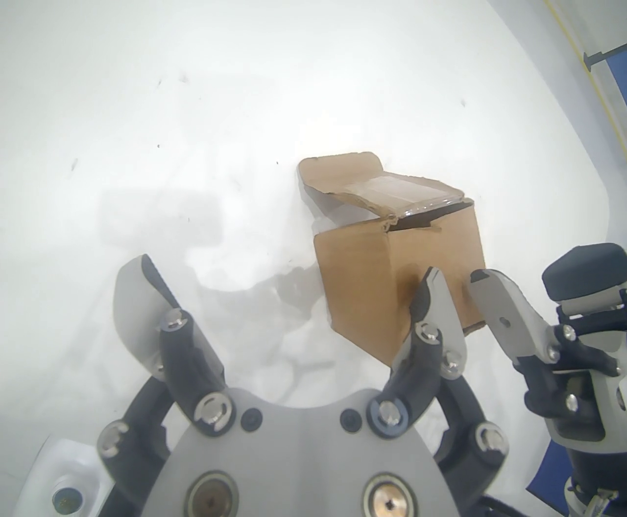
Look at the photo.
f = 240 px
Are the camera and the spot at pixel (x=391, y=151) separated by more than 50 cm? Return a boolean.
false
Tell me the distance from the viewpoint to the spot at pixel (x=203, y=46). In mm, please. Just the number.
155
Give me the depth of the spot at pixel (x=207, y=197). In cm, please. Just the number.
16.0
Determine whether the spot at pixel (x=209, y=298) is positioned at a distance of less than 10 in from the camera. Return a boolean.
true
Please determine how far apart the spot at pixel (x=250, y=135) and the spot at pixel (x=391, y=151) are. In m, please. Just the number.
0.129
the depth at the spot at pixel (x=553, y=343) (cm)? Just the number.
10.8
